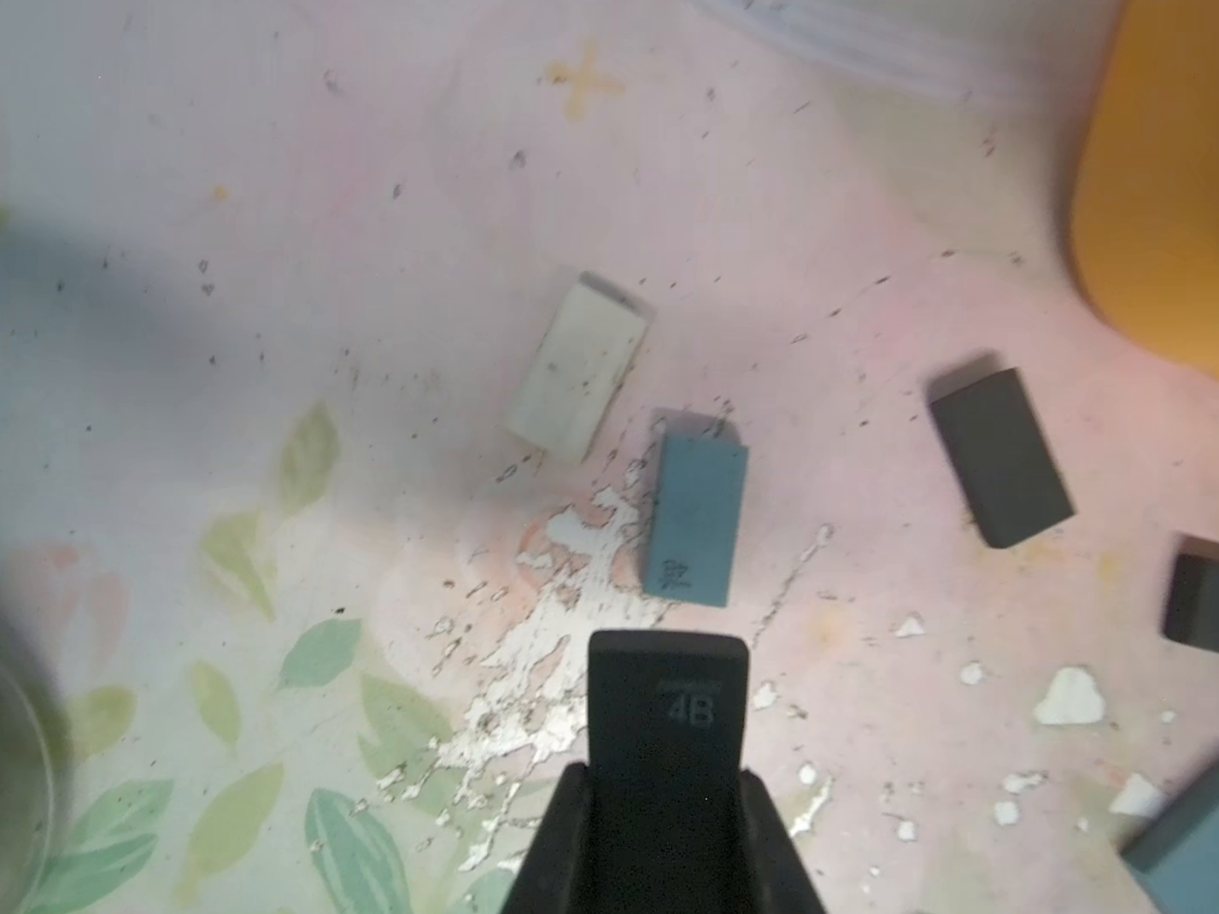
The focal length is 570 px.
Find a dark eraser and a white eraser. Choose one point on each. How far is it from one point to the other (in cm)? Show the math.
Dark eraser: at (987, 426), depth ≈ 16.7 cm
White eraser: at (594, 334), depth ≈ 16.2 cm
Offset in the image plane ≈ 11.6 cm
Depth offset = 16.7 - 16.2 = 0.5 cm
Straight-line distance = √(offset in the image plane² + depth offset²) = √(11.6² + 0.5²) = 11.6 cm
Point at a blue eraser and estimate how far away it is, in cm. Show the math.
Location: (703, 465)
Edges: (653, 514), (737, 526)
Apparent size = √((737 - 653)² + (526 - 514)²) = 85 px
Real size ≈ 2.4 cm
Distance from the camera = focal length × real size / apparent size = 570 × 2.4 / 85 = 16.1 cm
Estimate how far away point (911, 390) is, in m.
0.174
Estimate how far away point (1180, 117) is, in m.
0.125
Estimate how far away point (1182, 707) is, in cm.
17.5
